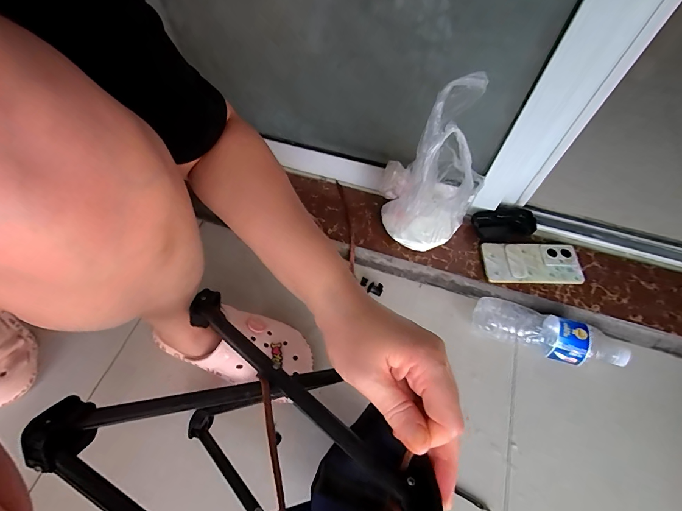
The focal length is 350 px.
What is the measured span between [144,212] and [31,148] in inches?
2.02

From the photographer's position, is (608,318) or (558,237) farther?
(558,237)

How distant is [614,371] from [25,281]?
0.706m

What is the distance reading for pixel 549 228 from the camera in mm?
631

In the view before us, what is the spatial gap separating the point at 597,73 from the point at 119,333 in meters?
0.795

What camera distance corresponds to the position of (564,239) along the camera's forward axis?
0.622m

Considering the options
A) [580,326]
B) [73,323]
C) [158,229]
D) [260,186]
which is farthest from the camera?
[580,326]

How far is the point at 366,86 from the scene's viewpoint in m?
0.512

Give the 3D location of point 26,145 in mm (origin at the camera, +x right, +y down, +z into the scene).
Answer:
(-116, -40, 128)

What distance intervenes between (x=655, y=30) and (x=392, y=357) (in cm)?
44.4

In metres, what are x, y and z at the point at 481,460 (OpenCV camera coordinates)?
(0.196, 0.284, 0.477)

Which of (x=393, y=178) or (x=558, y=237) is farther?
(x=558, y=237)

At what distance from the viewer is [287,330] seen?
0.545 m

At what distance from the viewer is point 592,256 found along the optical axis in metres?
0.599

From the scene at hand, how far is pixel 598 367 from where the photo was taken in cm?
53.1

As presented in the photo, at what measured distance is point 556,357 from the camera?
1.697ft

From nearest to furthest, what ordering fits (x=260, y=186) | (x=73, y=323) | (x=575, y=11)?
1. (x=73, y=323)
2. (x=260, y=186)
3. (x=575, y=11)

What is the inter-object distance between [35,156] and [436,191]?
0.573 metres

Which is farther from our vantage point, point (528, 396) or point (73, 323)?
point (528, 396)

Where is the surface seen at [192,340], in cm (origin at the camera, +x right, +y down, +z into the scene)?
(-19.7, 11.3, 45.9)

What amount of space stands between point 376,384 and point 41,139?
0.206 m

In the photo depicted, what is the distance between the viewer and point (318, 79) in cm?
51.3

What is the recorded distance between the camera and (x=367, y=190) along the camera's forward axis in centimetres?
66.8
